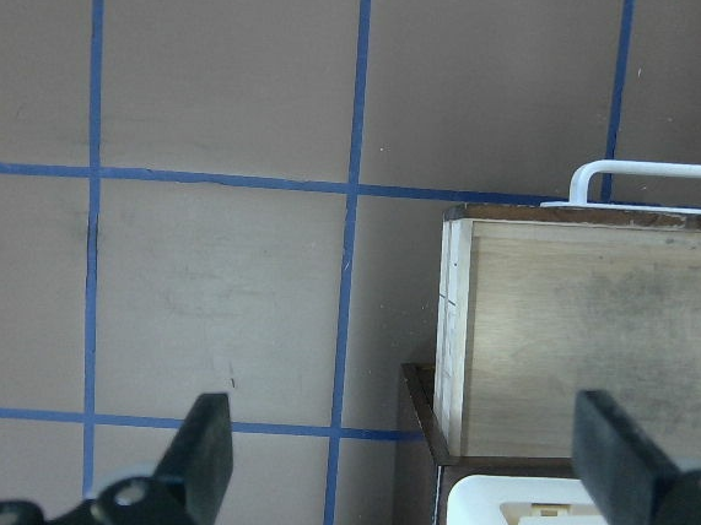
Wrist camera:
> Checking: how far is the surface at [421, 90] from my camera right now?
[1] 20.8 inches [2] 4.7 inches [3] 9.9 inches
[1] 20.8 inches
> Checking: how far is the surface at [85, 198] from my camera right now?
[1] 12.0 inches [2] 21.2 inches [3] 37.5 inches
[2] 21.2 inches
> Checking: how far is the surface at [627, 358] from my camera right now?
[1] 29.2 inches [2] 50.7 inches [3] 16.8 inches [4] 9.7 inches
[3] 16.8 inches
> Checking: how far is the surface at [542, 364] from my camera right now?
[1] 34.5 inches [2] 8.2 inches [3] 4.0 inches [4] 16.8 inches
[4] 16.8 inches
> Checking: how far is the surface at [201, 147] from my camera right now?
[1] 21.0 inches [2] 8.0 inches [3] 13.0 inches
[1] 21.0 inches
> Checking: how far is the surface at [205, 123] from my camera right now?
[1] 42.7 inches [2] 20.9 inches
[2] 20.9 inches
